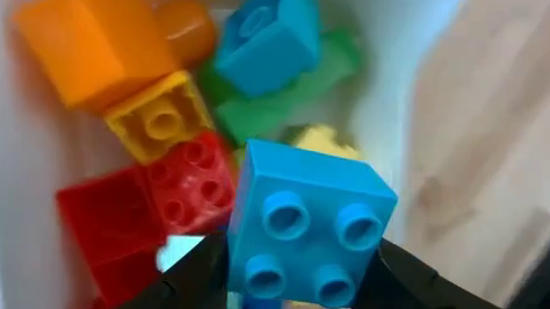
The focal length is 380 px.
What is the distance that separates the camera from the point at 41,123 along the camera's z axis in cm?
12.0

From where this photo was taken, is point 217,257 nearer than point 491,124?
Yes

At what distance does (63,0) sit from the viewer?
4.11 inches

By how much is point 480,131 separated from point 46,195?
0.720ft

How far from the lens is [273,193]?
0.081 metres

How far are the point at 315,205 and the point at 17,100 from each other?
9.2cm

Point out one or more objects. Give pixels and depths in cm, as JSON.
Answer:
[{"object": "blue four-stud block", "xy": [309, 227], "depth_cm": 8.3}, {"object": "white tray", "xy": [8, 209], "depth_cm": 10.0}]

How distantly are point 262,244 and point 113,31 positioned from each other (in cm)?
7.9

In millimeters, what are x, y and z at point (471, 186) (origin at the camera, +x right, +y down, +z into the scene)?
(113, 19, 224)

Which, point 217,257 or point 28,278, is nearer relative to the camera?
point 217,257

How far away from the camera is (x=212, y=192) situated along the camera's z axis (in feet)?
0.449

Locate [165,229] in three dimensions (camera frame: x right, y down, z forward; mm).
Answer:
(-41, 28, 136)

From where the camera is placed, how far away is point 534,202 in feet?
0.774

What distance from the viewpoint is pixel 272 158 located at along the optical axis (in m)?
0.088

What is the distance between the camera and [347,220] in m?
0.080

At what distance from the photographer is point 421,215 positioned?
0.218 meters

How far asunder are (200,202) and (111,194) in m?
0.034

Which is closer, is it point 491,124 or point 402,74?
point 402,74
